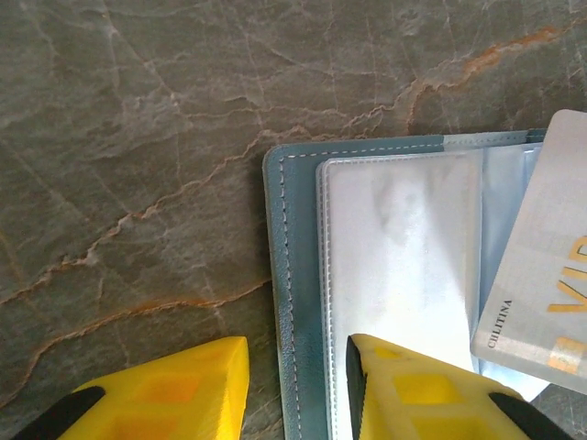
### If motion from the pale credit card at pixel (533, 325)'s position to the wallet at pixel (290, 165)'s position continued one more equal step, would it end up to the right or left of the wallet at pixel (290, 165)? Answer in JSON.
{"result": "left"}

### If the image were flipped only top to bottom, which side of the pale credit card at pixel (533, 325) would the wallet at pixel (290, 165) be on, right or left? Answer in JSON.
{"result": "left"}

